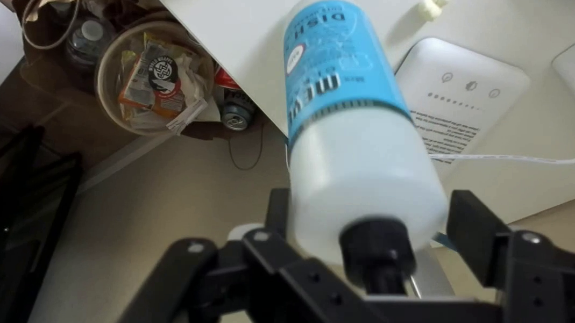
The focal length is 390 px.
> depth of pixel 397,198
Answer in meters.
About 0.142 m from the camera.
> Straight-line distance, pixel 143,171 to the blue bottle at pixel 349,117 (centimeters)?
Best guess: 113.1 cm.
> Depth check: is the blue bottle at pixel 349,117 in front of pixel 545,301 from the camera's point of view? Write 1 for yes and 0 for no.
0
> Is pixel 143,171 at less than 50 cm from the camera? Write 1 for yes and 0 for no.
0
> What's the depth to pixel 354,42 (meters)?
Roughly 0.200 m from the viewpoint.
